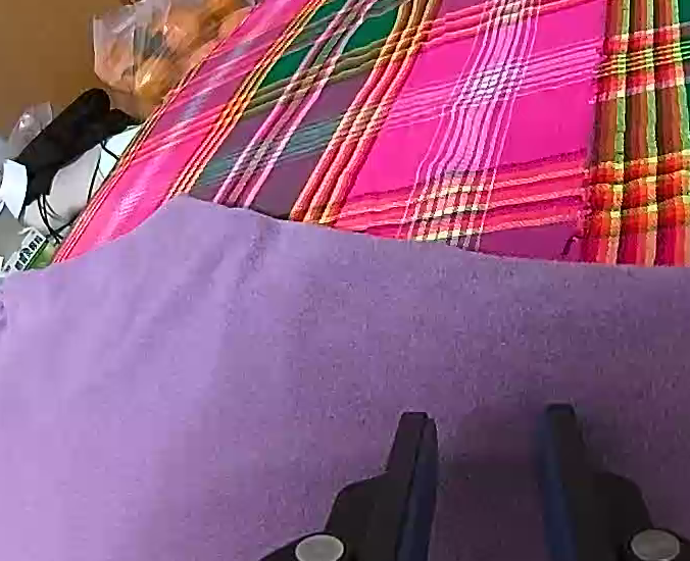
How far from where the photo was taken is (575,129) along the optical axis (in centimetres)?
18.9

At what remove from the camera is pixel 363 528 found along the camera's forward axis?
87mm

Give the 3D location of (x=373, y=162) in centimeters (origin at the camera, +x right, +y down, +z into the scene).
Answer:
(1.1, -4.7, 24.9)

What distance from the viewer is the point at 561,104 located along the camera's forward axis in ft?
0.660

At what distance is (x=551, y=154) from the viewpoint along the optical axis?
7.37 inches

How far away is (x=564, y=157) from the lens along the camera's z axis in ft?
0.599

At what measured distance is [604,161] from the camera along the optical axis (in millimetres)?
171

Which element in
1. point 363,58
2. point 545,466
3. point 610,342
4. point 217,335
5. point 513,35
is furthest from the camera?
point 363,58

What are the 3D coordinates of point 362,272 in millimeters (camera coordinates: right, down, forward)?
(5, -2, 185)

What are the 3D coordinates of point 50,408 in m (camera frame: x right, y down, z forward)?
(-0.135, 0.056, 0.255)

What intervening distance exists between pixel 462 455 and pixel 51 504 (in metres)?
0.176

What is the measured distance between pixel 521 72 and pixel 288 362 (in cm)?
14.4

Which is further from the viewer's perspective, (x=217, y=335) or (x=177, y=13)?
(x=177, y=13)

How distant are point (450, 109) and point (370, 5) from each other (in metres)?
0.195

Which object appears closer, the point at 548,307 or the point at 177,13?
the point at 548,307

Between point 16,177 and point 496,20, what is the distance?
938 millimetres

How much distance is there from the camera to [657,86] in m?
0.178

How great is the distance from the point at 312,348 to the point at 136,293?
11.8cm

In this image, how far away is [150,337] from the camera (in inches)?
9.22

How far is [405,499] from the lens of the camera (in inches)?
3.55

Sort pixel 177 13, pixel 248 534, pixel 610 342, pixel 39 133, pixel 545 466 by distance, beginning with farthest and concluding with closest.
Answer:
pixel 39 133 > pixel 177 13 > pixel 248 534 > pixel 610 342 > pixel 545 466

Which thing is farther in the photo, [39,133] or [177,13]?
[39,133]

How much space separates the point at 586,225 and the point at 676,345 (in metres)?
0.055
